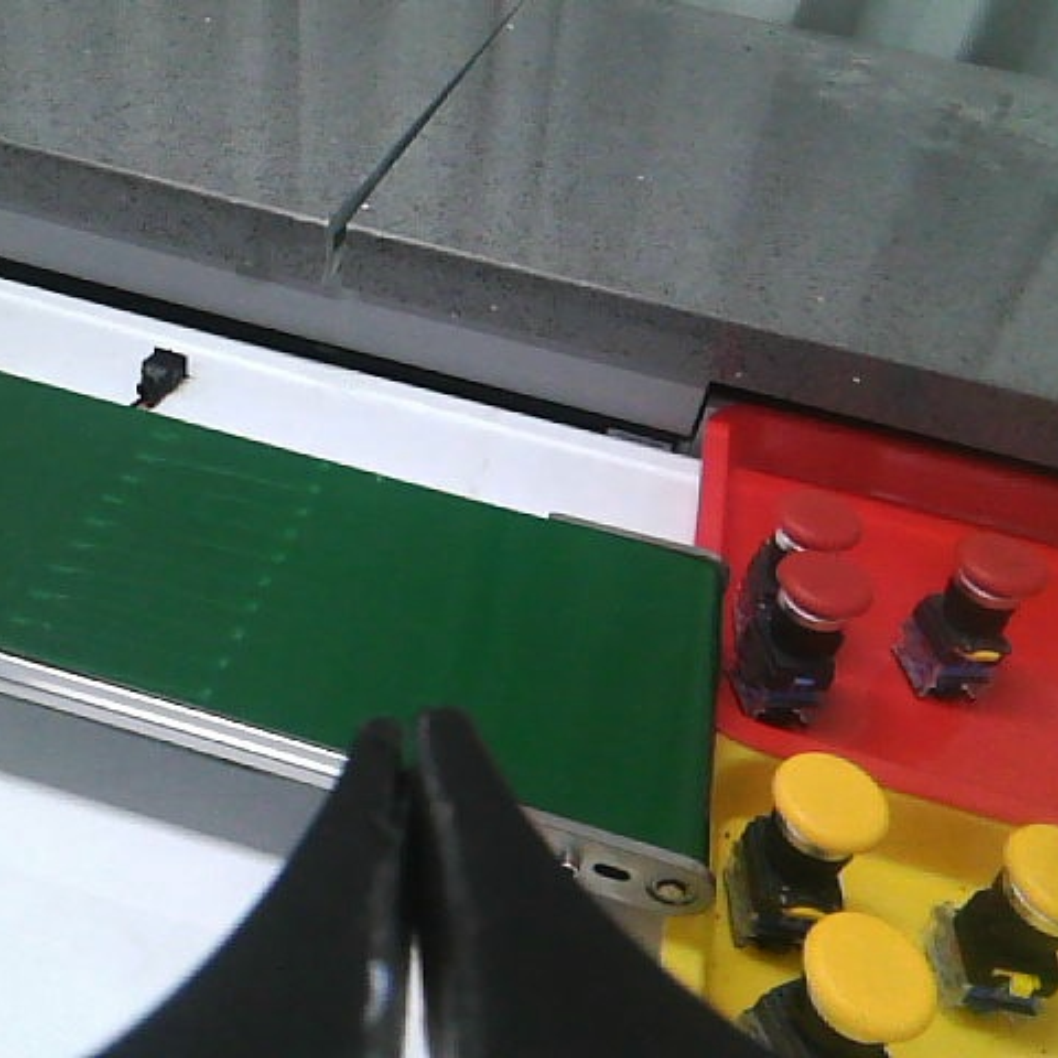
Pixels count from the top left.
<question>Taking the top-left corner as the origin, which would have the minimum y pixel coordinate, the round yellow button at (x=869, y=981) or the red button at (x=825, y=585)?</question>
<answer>The red button.</answer>
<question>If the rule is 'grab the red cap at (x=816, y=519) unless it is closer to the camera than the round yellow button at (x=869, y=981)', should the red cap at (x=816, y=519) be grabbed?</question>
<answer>Yes.</answer>
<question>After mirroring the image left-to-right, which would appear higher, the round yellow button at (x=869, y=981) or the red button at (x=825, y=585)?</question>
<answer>The red button.</answer>
